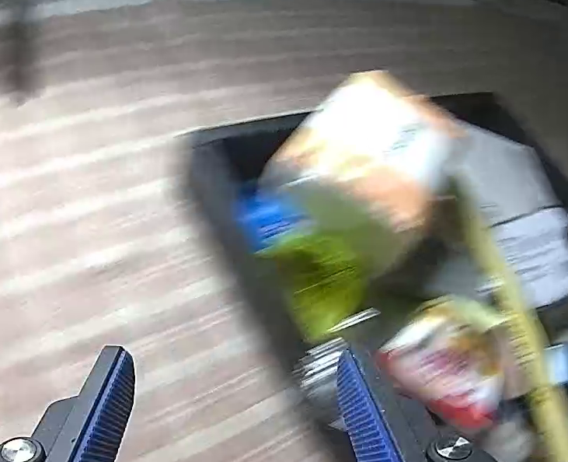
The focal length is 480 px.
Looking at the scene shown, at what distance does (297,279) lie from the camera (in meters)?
0.250

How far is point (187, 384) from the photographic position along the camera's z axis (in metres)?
0.237

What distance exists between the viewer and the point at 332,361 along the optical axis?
21.7cm

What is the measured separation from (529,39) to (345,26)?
51.4cm

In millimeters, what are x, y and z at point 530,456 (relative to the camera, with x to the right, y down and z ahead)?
(152, 135, 239)

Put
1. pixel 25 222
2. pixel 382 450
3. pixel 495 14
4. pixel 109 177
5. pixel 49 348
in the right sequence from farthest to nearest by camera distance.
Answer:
pixel 495 14, pixel 109 177, pixel 25 222, pixel 49 348, pixel 382 450

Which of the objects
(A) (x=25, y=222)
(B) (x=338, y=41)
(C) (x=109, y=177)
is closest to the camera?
(A) (x=25, y=222)

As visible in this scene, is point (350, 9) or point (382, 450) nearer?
point (382, 450)

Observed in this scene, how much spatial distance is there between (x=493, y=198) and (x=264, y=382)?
0.230 m

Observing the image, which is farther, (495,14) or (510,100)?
(495,14)

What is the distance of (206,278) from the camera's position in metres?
0.278

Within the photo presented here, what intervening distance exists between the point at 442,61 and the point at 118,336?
1.702 feet

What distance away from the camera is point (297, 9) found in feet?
1.718

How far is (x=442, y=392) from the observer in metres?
0.215

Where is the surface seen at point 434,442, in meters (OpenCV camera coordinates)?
(0.029, 0.039, 0.080)

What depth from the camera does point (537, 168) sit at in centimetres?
41.1

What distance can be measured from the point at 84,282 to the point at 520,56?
766mm

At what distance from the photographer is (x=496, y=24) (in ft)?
2.536

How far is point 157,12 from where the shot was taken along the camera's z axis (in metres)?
0.435

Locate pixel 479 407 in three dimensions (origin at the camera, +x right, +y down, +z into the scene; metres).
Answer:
(0.099, 0.087, 0.213)

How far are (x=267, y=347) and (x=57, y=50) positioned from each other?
0.992 ft

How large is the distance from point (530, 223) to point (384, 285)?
0.124m
